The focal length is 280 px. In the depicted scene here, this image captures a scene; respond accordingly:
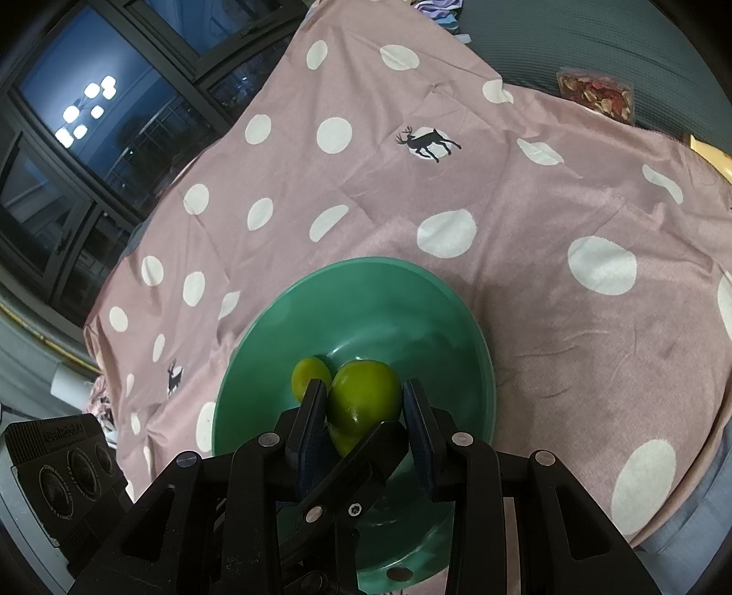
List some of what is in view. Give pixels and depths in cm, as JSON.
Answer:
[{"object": "green bowl", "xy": [462, 321], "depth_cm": 13.4}, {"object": "green fruit", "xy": [364, 397], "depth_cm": 10.5}]

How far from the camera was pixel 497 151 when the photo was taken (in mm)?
305

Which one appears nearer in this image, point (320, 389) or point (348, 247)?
point (320, 389)

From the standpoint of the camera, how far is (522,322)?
189mm

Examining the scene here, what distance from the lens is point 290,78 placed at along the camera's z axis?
397 millimetres

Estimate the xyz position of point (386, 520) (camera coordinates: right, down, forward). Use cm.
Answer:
(1.5, 13.9, 15.2)

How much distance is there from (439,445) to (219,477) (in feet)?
0.211

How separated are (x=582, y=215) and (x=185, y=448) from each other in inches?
22.41

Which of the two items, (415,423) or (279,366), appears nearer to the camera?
(415,423)

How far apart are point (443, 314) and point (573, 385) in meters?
0.106

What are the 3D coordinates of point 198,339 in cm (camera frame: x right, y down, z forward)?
(-28.5, 4.5, 42.3)

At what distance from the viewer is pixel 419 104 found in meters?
0.353

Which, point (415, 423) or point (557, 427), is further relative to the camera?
point (557, 427)

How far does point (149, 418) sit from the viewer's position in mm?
370

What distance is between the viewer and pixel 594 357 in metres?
0.147

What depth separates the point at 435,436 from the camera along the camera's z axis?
3.11 inches

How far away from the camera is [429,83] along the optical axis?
1.095ft

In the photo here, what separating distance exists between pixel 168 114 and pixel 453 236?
49.14 inches
